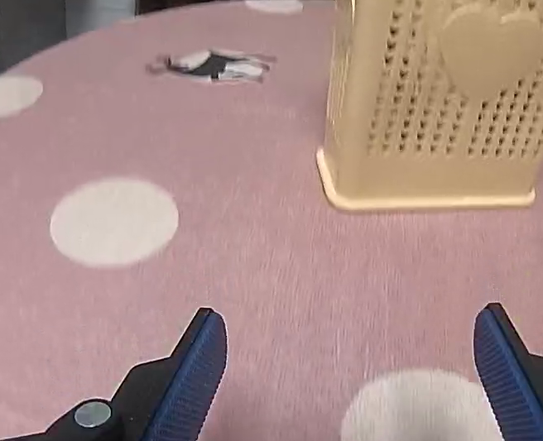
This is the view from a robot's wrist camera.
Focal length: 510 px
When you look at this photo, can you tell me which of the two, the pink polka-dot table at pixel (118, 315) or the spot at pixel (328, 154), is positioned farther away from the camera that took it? the spot at pixel (328, 154)
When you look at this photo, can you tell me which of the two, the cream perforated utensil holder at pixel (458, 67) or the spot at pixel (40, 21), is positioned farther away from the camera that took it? the spot at pixel (40, 21)
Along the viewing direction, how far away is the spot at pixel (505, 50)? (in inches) approx. 8.4 in
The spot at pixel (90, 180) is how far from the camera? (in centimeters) approx. 28.4 cm
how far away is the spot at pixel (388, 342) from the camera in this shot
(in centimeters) approx. 20.6 cm
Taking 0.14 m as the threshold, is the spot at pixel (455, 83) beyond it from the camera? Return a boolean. true
